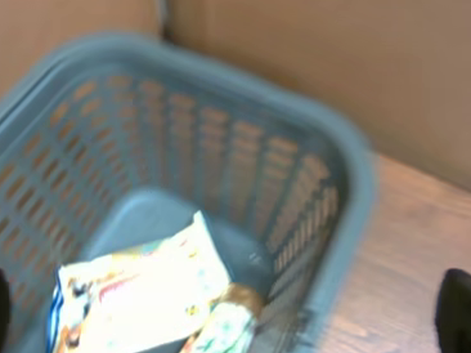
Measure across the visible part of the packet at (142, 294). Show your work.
Actual span ≈ 21.1 cm
Edge pixels: (48, 332), (222, 263)
Span in the image = √((222 − 48)² + (332 − 263)²) = 187 px
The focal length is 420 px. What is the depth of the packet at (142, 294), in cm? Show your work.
Distance = focal length × actual span / span in the image = 420 × 21.1 / 187 = 47.4 cm
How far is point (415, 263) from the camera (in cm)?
56.0
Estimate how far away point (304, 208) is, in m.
0.405
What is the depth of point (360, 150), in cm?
32.3
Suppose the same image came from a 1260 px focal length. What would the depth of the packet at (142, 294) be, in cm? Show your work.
Distance = focal length × actual span / span in the image = 1260 × 21.1 / 187 = 142.2 cm
